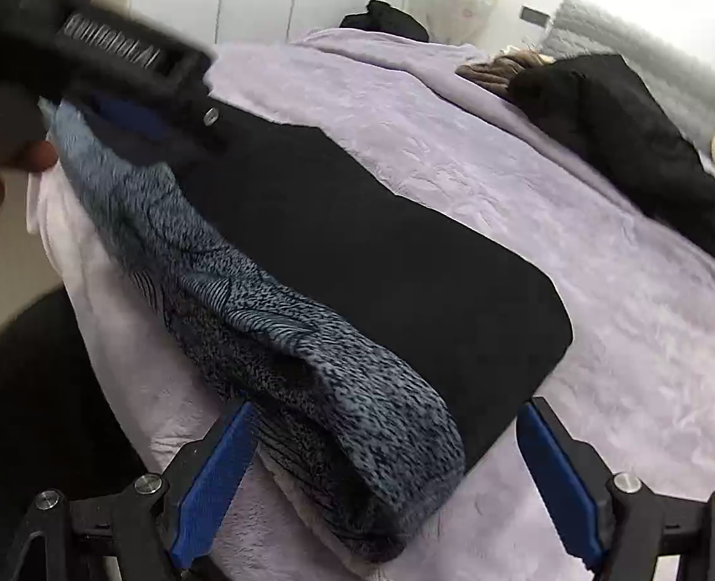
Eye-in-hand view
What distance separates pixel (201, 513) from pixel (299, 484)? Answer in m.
0.068 metres.
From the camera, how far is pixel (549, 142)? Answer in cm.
50.8 centimetres.
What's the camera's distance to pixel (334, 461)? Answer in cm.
11.7 centimetres.
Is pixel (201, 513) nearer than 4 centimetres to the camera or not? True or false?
False.
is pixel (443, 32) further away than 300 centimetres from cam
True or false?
False.
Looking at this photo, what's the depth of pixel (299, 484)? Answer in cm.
13.3 centimetres.
